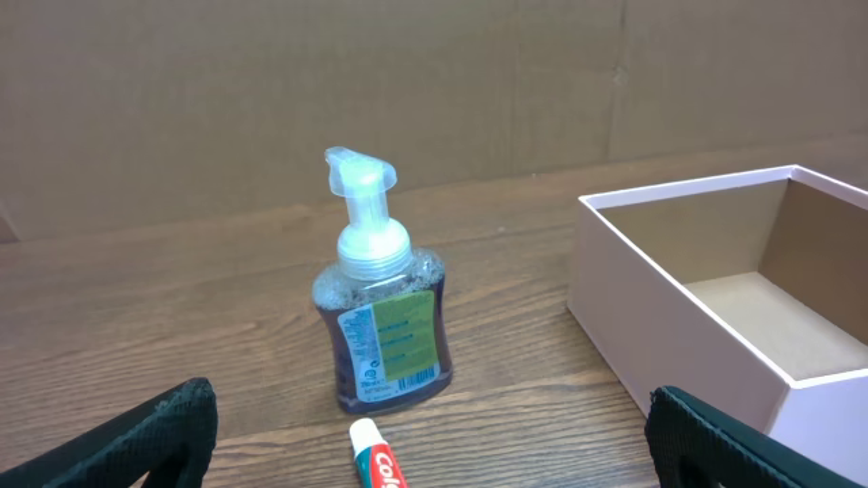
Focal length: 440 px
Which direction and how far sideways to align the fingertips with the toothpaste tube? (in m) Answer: Left: 0.033 m
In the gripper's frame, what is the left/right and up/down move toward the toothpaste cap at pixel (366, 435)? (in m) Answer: Left: 0.041 m, down: 0.145 m
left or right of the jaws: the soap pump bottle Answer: Left
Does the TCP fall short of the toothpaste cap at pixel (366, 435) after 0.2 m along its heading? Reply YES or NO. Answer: NO
